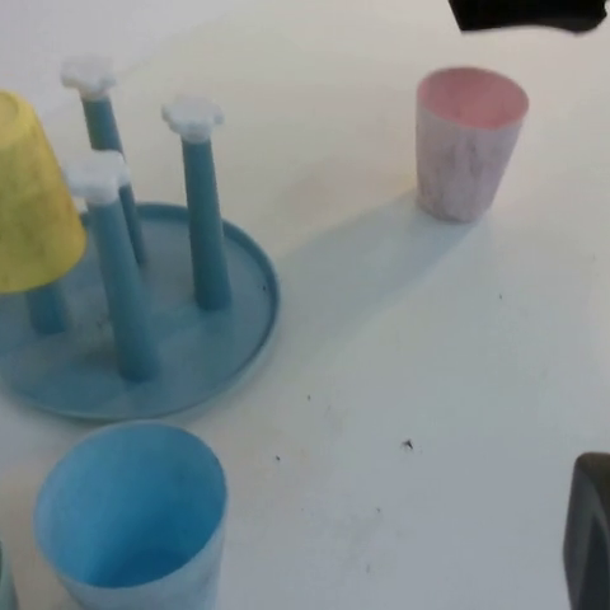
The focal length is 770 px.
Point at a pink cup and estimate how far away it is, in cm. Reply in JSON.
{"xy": [472, 141], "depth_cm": 50.0}
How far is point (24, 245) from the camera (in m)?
0.39
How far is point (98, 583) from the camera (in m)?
0.34
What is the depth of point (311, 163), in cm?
58.6
